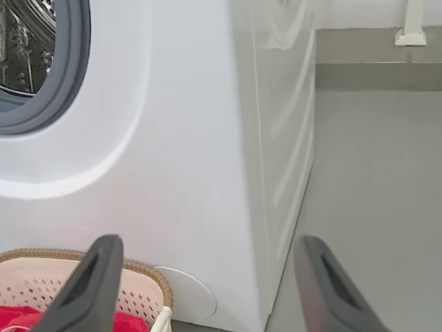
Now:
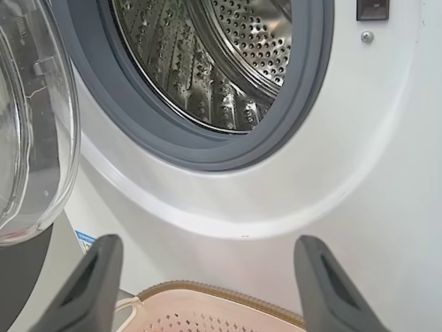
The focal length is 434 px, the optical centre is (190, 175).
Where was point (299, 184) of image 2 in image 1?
[96, 134]
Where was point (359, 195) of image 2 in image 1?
[140, 134]
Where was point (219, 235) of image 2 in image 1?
[40, 198]
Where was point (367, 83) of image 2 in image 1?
[125, 29]
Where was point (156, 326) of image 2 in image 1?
out of view
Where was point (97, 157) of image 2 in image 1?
out of view
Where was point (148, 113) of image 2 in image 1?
out of view
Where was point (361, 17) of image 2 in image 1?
out of view
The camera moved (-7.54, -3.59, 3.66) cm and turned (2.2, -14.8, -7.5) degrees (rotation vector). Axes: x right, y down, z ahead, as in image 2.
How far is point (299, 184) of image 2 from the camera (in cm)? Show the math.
Match in image 1: (96, 134)
Lens distortion: small
Corrected for the turn = (96, 134) rotated by (-2.2, 14.8, 7.5) degrees = (214, 147)
Disparity in x = 214 − 299 = -85 px
Pixels from centre = 214 − 190 = 24 px
Depth = (focal length × move right − pixels from centre × move ahead) ÷ disparity = (434 × (-7.54) − 24 × 3.66) ÷ (-85) = (-3272.36 − 87.84) ÷ (-85) = -3360.2 ÷ (-85) = 39.5 cm
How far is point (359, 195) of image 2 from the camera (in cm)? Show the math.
Match in image 1: (140, 134)
Lens distortion: small
Corrected for the turn = (140, 134) rotated by (-2.2, 14.8, 7.5) degrees = (257, 152)
Disparity in x = 257 − 359 = -102 px
Pixels from centre = 257 − 190 = 67 px
Depth = (focal length × move right − pixels from centre × move ahead) ÷ disparity = (434 × (-7.54) − 67 × 3.66) ÷ (-102) = (-3272.36 − 245.22) ÷ (-102) = -3517.58 ÷ (-102) = 34.5 cm
